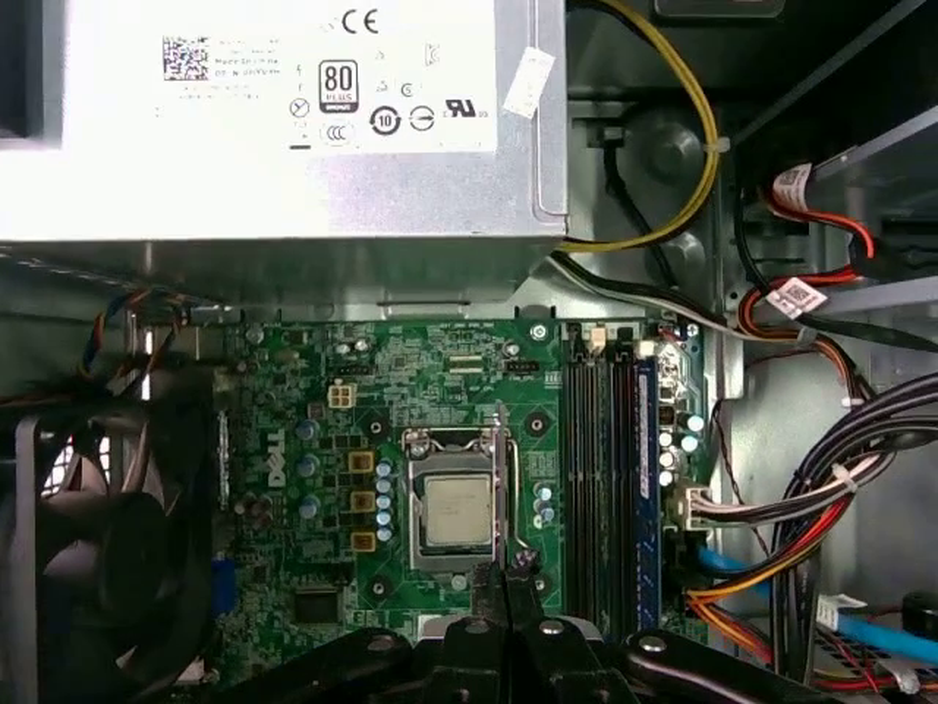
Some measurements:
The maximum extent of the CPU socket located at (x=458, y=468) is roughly 65 mm.
